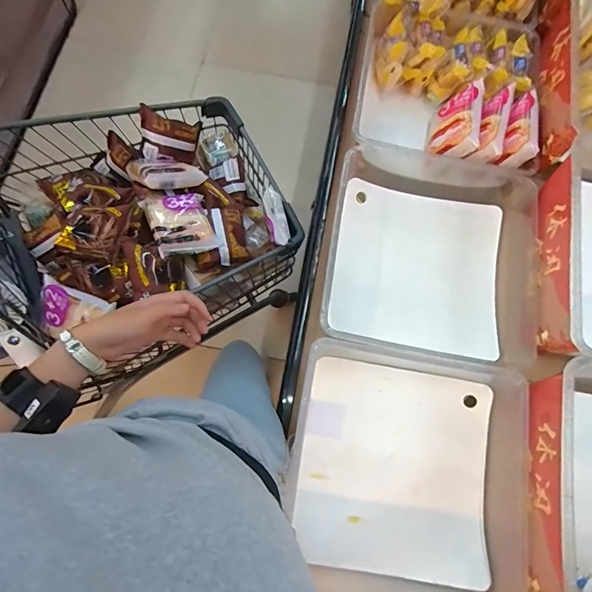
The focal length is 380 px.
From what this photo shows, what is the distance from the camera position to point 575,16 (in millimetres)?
567

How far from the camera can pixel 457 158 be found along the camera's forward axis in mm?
617

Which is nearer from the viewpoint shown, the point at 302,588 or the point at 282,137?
the point at 302,588

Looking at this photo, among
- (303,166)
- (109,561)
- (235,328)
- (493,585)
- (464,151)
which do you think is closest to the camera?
(109,561)

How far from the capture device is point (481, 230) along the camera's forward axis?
639 millimetres

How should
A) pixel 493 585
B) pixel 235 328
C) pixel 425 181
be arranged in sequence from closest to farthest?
pixel 493 585
pixel 425 181
pixel 235 328

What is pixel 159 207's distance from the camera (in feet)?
2.104

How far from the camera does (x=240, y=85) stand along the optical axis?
1592mm

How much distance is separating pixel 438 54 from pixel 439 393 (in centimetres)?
56.3

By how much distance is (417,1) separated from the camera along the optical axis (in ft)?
2.056

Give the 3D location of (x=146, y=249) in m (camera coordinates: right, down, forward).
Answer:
(-0.247, -0.077, 0.624)

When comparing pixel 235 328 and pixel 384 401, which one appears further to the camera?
pixel 235 328

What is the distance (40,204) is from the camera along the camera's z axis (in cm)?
78.8

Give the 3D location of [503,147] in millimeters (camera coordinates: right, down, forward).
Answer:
(333, -237, 606)

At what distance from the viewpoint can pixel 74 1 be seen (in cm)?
175.5

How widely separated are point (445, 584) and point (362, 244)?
0.490m

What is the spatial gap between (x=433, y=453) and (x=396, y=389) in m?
0.101

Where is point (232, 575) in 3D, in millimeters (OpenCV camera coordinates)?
(-30, 134, 182)

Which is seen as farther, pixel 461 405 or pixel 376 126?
pixel 376 126

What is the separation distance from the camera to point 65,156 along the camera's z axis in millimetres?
733

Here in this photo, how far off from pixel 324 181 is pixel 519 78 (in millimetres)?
358

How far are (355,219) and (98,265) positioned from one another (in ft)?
1.425

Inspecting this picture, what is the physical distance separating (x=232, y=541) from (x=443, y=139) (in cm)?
63.0
